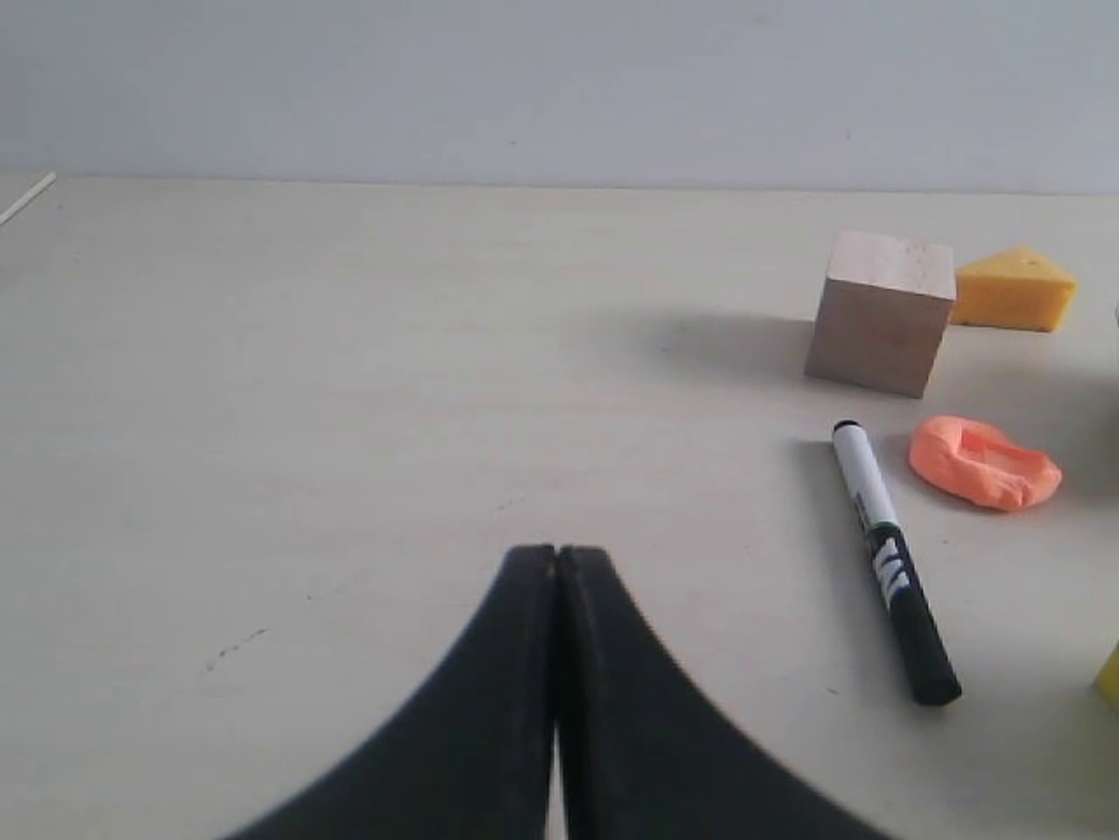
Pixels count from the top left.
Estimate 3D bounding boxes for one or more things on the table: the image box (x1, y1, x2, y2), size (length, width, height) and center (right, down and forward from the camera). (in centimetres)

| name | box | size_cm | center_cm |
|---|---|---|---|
| black and white marker | [832, 420, 962, 707] | [13.9, 1.5, 1.6] | [13.2, 5.3, 35.7] |

